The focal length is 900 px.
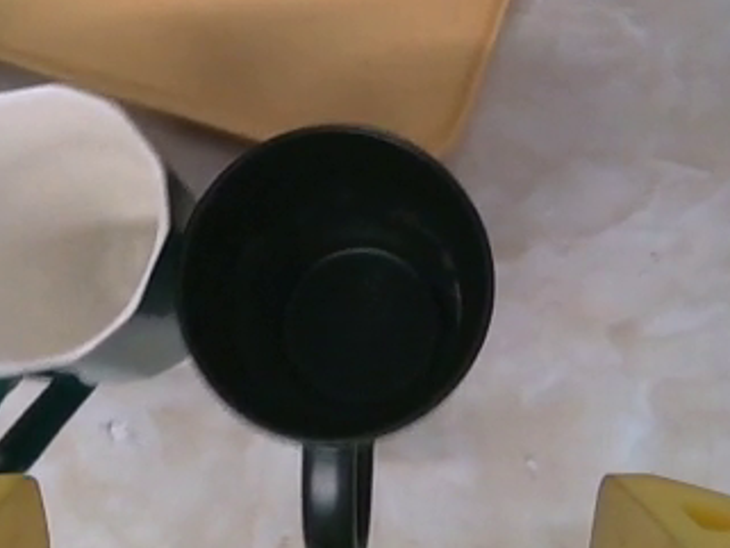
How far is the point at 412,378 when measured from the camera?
0.323m

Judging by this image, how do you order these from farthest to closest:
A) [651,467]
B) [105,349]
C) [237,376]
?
[651,467]
[237,376]
[105,349]

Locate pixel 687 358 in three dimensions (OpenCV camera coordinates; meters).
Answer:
(0.115, 0.029, 0.332)

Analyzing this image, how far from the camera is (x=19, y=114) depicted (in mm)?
258

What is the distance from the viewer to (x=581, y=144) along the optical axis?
351mm

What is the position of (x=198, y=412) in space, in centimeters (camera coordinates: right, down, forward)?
(-6.3, 5.2, 34.3)

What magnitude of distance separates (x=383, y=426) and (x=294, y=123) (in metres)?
0.160

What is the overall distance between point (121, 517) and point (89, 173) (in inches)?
5.30

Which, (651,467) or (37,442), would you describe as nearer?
(37,442)

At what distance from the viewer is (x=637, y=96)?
0.353 metres

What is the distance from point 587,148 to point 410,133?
0.069 m

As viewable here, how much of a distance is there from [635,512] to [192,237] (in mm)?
179

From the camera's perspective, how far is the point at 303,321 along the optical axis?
33.5cm

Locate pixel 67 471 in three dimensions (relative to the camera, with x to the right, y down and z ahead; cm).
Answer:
(-11.4, 7.5, 34.3)

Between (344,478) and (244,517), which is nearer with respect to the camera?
(344,478)

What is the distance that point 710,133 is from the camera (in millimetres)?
348

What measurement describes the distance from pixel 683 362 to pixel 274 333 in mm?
147

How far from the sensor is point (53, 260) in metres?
0.285

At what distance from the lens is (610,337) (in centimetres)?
33.6

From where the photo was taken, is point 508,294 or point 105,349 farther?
point 508,294

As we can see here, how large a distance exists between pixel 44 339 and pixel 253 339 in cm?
7.0

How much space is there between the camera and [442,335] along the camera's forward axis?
0.319 m

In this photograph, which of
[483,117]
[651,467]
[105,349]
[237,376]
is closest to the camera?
[105,349]
